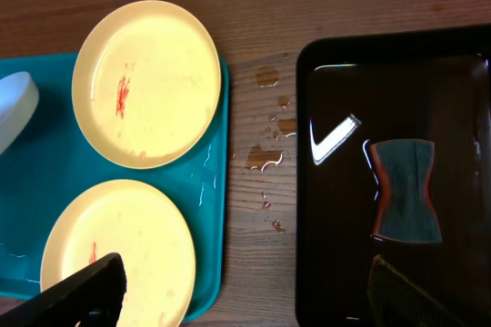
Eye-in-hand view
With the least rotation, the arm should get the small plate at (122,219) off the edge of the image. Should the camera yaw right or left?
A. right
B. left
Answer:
A
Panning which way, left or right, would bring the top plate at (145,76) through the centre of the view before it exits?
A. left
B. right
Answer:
A
